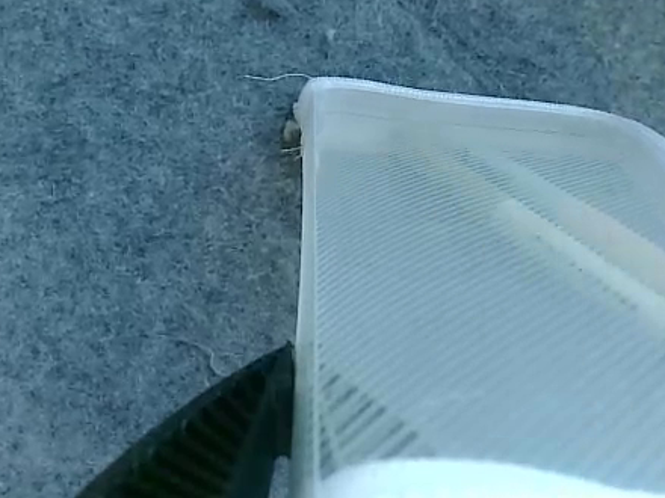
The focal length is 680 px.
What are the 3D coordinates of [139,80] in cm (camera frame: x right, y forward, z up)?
(-7.5, 26.8, 6.6)

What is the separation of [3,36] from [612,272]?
0.808 ft

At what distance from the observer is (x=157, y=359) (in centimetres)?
26.1

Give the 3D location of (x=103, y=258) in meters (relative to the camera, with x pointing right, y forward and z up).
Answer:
(-0.089, 0.263, -0.004)

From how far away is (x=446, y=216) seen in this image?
24.0 cm

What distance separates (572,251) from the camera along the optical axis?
9.72 inches

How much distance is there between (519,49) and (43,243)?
0.201 metres

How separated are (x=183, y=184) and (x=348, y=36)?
0.286ft

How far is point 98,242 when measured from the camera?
10.37 inches

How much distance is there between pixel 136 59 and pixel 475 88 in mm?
133

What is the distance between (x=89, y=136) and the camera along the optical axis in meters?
0.266

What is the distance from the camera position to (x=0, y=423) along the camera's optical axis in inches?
10.12

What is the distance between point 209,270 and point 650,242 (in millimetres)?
165

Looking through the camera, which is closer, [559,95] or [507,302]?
[507,302]

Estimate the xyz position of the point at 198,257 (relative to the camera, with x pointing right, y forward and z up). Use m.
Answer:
(-0.052, 0.265, -0.003)

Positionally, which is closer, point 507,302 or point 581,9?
point 507,302

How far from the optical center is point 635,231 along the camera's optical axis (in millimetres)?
254

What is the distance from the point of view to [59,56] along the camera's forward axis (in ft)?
0.876

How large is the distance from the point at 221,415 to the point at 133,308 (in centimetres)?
15.7

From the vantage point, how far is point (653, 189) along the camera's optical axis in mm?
258

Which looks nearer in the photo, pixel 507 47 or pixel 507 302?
pixel 507 302
